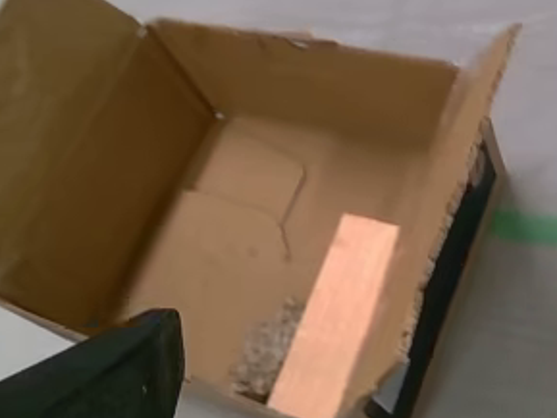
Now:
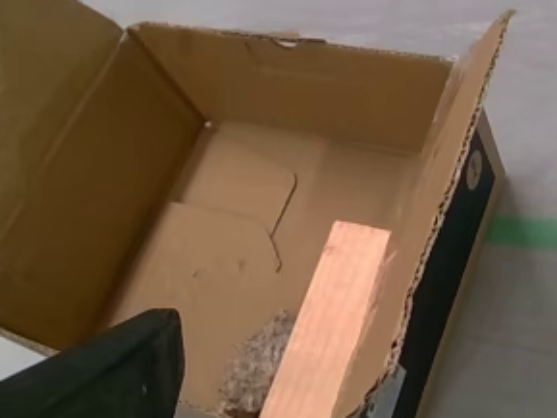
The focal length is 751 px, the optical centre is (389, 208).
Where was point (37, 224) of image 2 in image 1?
[57, 211]
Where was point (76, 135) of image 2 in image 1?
[95, 127]
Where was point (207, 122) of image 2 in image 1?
[217, 114]
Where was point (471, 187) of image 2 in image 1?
[474, 186]
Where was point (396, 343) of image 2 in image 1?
[406, 333]
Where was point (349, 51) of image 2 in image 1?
[360, 52]
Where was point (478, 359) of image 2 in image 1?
[477, 348]
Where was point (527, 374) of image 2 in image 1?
[522, 363]
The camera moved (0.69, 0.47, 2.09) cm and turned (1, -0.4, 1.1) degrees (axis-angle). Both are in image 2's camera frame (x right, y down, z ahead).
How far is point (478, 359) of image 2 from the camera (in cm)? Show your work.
In image 1: (477, 348)
Lens distortion: small
With the camera's turn undone = (477, 348) rotated by (-1, 0.4, -1.1) degrees = (485, 360)
Parallax in x = 485 − 478 = 7 px, too small to triangulate
Estimated depth ≈ 41.1 cm
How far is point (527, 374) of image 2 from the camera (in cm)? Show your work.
In image 1: (522, 363)
Lens distortion: small
With the camera's turn undone = (522, 363) rotated by (-1, 0.4, -1.1) degrees = (531, 374)
Parallax in x = 531 − 527 = 4 px, too small to triangulate
Estimated depth ≈ 39.9 cm
